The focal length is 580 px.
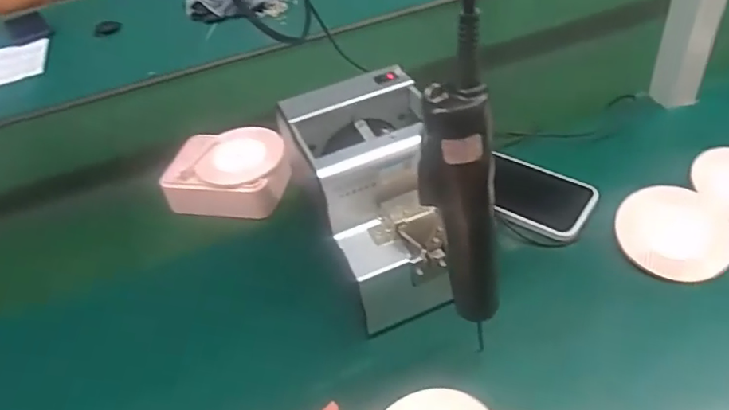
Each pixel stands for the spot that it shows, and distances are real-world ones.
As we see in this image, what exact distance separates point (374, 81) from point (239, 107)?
1.499 ft

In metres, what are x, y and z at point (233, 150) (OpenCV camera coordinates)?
(-0.146, -0.061, 0.650)

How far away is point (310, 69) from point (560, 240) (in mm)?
549

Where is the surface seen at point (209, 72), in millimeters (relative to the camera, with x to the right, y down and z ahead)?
(-245, -208, 915)

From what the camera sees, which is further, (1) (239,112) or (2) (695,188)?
(1) (239,112)

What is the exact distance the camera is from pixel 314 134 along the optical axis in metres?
0.52

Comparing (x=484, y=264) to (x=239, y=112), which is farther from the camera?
(x=239, y=112)

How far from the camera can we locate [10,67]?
94.7 cm

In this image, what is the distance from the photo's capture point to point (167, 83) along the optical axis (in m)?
0.89

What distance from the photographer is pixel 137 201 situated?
665 millimetres

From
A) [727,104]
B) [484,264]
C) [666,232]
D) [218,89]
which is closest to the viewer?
[484,264]

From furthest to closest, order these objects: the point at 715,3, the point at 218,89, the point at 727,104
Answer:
the point at 218,89 → the point at 727,104 → the point at 715,3

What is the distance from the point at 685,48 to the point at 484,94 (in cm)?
44.8

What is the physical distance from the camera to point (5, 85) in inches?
35.82

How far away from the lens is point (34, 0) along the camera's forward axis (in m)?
1.23

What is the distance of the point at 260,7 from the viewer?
3.222ft

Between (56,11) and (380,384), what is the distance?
34.52 inches

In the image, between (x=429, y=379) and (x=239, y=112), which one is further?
(x=239, y=112)

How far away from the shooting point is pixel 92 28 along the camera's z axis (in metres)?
0.98

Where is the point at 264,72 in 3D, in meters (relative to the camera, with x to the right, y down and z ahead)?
(-0.162, -0.214, 0.937)

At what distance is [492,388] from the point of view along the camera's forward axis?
475 mm

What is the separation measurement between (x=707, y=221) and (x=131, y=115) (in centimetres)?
76.3

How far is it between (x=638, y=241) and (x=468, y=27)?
1.107 ft
